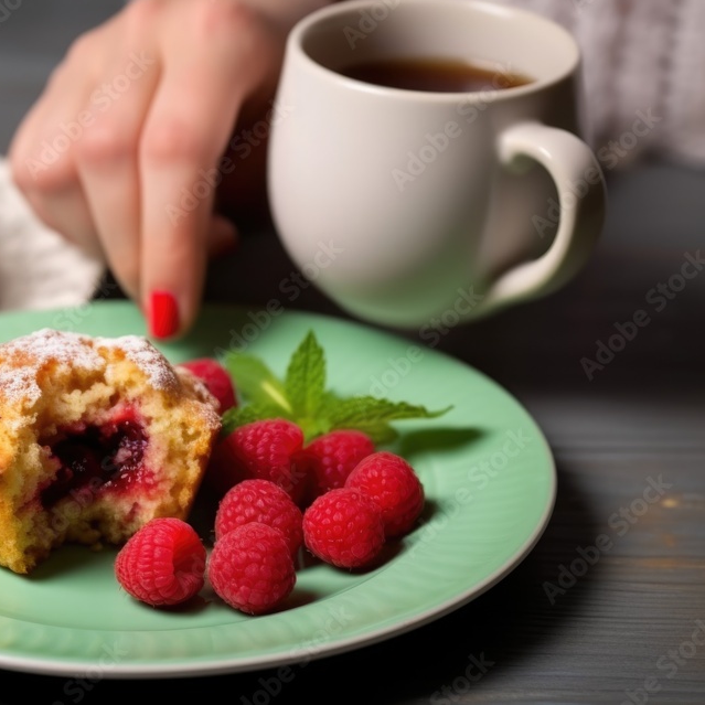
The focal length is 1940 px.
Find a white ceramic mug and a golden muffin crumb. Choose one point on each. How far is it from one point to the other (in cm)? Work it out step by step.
White ceramic mug: at (430, 160), depth ~ 52.8 cm
Golden muffin crumb: at (72, 442), depth ~ 50.7 cm
Difference in the image plane ~ 12.2 cm
Depth difference = 52.8 - 50.7 = 2.1 cm
Straight-line distance = sqrt(difference in the image plane**2 + depth difference**2) = sqrt(12.2**2 + 2.1**2) = 12.4 cm
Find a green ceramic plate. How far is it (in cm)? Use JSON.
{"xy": [71, 611], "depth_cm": 47.3}
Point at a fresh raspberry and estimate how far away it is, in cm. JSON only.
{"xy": [252, 568], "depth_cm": 46.1}
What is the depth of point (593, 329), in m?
0.615
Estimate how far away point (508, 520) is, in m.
0.485
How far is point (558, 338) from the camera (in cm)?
61.2
